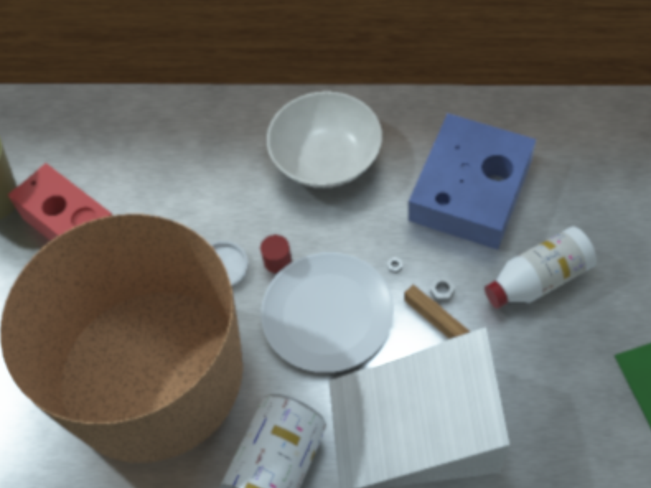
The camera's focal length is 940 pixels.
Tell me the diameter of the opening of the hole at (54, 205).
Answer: around 30 millimeters
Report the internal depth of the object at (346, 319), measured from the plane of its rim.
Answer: around 9 millimeters
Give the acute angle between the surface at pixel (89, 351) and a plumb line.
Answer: around 90 degrees
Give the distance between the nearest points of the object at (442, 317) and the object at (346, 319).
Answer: around 14 millimeters
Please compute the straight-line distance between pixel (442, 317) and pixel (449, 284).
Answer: around 49 millimeters
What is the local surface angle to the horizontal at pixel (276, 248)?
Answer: around 1 degree
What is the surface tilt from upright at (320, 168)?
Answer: around 88 degrees
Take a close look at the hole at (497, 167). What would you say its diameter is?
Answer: around 39 millimeters
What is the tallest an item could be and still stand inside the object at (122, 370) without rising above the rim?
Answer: around 157 millimeters
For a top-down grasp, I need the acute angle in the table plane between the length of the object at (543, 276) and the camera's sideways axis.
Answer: around 29 degrees
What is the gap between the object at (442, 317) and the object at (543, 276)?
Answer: around 43 millimeters
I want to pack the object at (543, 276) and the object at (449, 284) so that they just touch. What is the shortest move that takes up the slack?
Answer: around 35 millimeters
